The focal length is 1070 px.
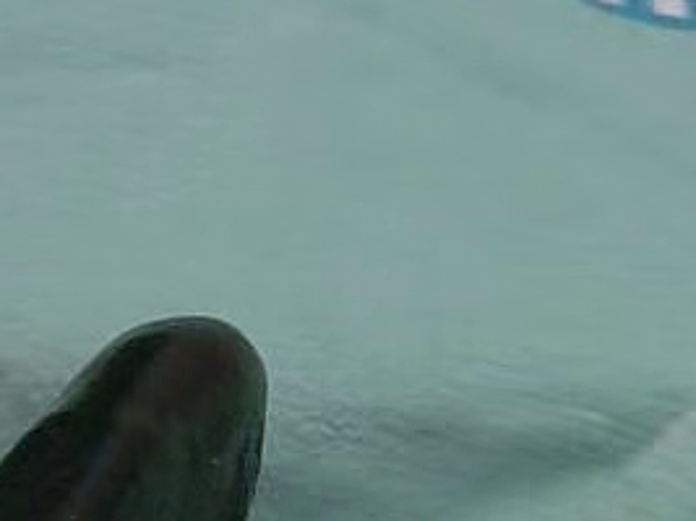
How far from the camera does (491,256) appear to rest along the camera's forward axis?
23.8cm

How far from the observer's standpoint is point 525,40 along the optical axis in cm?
31.0

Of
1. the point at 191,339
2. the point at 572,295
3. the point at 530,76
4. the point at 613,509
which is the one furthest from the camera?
the point at 530,76

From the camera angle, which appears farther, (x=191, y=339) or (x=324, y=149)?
(x=324, y=149)

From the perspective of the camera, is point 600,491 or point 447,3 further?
point 447,3

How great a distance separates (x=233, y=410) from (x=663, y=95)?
0.776ft

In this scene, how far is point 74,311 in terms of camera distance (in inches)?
8.34

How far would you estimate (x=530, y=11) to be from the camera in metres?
0.323

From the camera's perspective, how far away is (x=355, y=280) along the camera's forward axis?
0.745 ft

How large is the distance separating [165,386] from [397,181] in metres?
0.171

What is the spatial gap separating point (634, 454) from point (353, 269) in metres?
0.071

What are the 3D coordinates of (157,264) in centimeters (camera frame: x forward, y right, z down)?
(22.3, -3.7, 0.1)

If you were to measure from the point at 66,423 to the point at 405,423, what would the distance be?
130 mm

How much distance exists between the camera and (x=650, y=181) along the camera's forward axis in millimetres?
269

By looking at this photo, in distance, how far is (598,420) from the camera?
0.208 metres

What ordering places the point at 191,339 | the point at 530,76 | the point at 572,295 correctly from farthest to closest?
1. the point at 530,76
2. the point at 572,295
3. the point at 191,339

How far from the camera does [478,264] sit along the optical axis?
0.774 feet

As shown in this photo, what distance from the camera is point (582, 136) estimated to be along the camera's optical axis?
27.8cm

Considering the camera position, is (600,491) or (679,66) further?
(679,66)

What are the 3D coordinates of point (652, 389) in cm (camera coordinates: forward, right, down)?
(21.5, 6.4, 2.7)

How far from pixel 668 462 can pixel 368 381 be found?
6.2cm

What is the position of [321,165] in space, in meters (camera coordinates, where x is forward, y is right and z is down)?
(0.253, -0.005, -0.022)

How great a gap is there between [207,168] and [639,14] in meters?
0.162
